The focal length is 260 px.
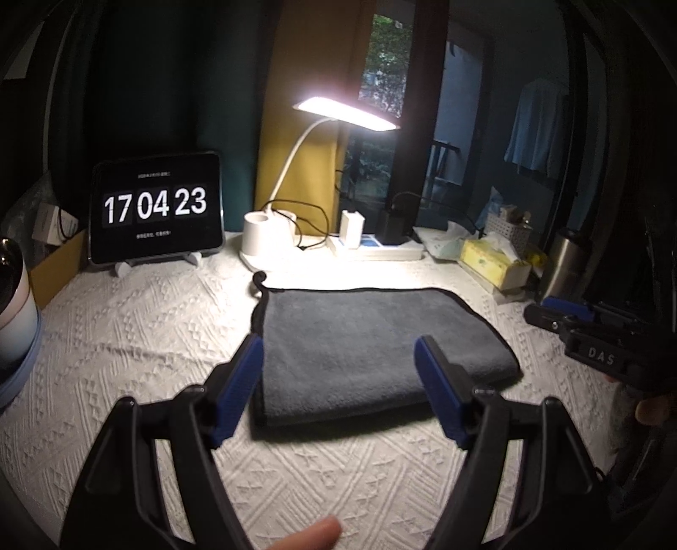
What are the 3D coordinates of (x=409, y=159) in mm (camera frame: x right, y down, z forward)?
(180, -283, 585)

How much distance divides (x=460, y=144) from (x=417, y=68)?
77.37 inches

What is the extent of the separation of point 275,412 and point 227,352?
0.316ft

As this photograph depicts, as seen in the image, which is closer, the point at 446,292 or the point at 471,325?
the point at 471,325

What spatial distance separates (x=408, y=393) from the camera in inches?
8.03

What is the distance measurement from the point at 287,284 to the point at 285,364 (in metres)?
0.165

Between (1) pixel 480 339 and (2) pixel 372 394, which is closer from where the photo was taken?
(2) pixel 372 394

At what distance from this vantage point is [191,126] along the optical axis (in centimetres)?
35.5

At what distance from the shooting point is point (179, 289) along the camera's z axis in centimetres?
31.2

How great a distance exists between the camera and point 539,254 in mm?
561

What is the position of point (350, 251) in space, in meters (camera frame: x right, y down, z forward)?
(0.024, -0.039, 0.467)

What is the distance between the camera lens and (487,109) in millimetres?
1720

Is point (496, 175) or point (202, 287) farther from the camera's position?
point (496, 175)

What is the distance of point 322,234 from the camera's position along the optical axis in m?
0.516

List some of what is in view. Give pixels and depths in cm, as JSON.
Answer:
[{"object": "white textured tablecloth", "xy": [148, 339], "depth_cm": 22.4}, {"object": "gray towel", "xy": [372, 347], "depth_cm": 27.0}]

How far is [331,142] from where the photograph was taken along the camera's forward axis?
1.314 feet

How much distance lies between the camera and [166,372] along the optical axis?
0.646 ft

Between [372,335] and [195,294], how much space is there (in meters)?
0.235
